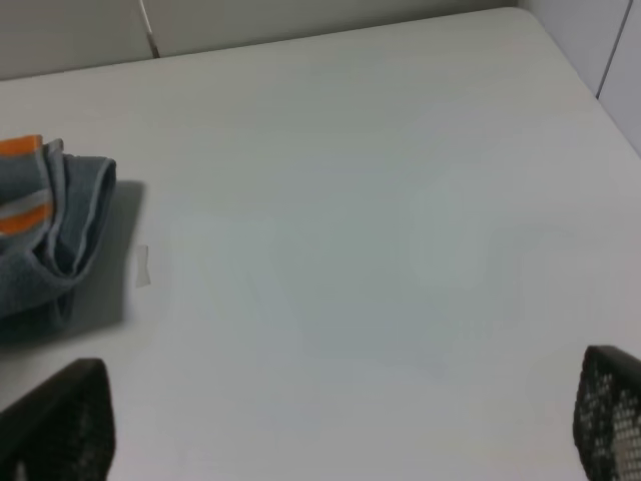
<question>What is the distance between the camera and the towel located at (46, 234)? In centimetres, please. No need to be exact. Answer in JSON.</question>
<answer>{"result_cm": 46}</answer>
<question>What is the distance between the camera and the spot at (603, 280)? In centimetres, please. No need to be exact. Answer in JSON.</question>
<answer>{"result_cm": 45}</answer>
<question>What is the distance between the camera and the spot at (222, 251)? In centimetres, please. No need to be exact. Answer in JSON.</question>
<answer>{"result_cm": 49}</answer>
